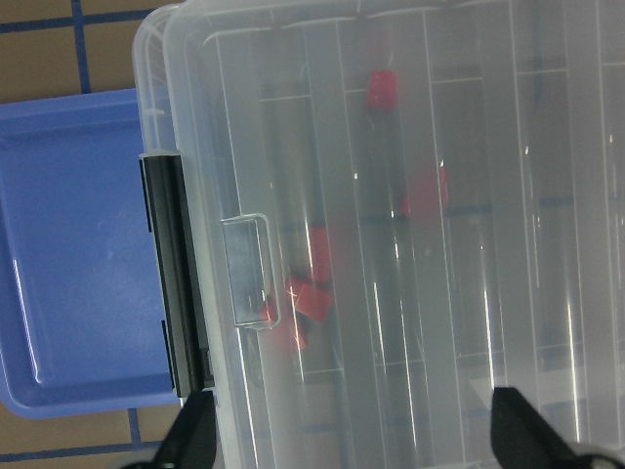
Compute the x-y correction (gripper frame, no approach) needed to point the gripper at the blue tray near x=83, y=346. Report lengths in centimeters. left: 27.1 cm, then down: 10.2 cm
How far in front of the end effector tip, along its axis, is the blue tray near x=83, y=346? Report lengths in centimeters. approx. 32.9 cm
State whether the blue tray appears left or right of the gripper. left
